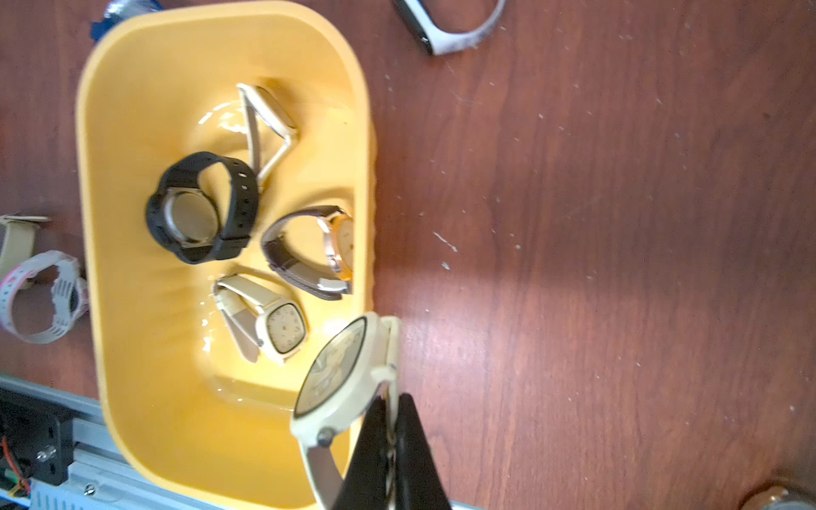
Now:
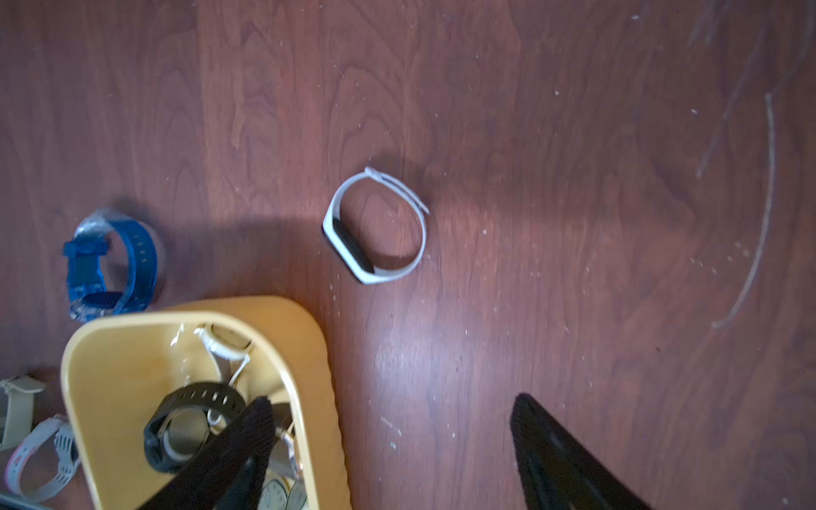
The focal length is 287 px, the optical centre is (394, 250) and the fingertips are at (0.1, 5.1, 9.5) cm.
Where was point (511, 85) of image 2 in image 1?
out of view
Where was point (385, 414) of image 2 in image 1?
[439, 227]
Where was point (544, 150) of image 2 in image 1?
out of view
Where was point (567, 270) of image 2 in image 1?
[661, 32]
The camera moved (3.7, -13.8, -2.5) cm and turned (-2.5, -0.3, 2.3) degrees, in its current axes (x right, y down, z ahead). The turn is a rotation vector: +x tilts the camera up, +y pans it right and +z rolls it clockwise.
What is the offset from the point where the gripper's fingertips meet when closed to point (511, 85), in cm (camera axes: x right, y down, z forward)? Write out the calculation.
Same point in image 1: out of view, so can't triangulate
Depth by eye ~ 16.6 cm
Right of the camera ~ 6.8 cm
Down from the camera ~ -8.9 cm
From the fingertips = (right, down, depth) - fingertips = (6.8, -8.9, 16.6) - (0.1, 5.1, 9.5) = (6.7, -14.0, 7.1) cm
Is that point where the fingertips would close? no
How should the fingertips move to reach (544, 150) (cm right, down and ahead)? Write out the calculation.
Same point in image 1: out of view, so can't triangulate
Depth by eye ~ 16.9 cm
Right of the camera ~ 8.9 cm
Down from the camera ~ -5.5 cm
From the fingertips = (right, down, depth) - fingertips = (8.9, -5.5, 16.9) - (0.1, 5.1, 9.5) = (8.8, -10.6, 7.4) cm
Is that point where the fingertips would close? no
